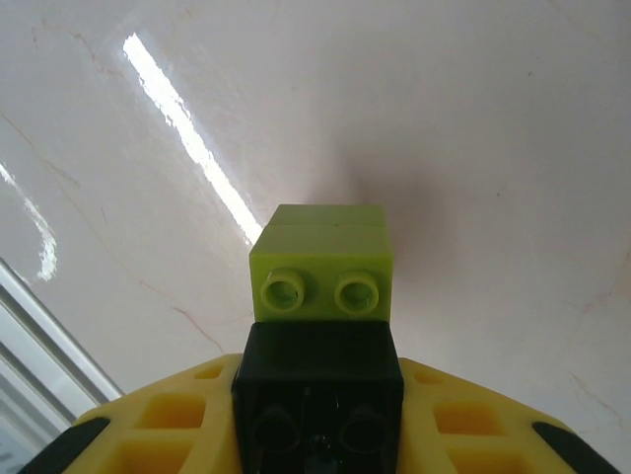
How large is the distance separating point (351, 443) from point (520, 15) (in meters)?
0.14

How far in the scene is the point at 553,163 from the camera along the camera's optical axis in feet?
0.47

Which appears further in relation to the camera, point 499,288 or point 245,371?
point 499,288

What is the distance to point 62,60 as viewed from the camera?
14.8 centimetres

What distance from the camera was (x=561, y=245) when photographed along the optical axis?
0.510 feet

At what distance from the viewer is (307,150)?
15.2cm

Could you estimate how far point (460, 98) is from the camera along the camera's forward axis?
0.454 ft

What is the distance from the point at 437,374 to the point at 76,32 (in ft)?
0.55

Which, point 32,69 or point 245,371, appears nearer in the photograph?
point 245,371

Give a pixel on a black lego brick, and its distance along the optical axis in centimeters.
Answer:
[317,361], 7.5 centimeters

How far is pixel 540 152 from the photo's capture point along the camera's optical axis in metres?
0.14

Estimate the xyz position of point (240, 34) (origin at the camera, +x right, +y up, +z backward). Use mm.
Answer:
(-26, 73, -138)

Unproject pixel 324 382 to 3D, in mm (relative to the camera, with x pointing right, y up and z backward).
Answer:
(2, -26, -70)

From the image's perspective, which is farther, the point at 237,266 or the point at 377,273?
the point at 237,266

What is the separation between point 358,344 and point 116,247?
143 millimetres

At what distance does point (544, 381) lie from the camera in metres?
0.18

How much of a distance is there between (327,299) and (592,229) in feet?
0.42

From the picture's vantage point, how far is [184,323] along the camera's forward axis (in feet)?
0.63
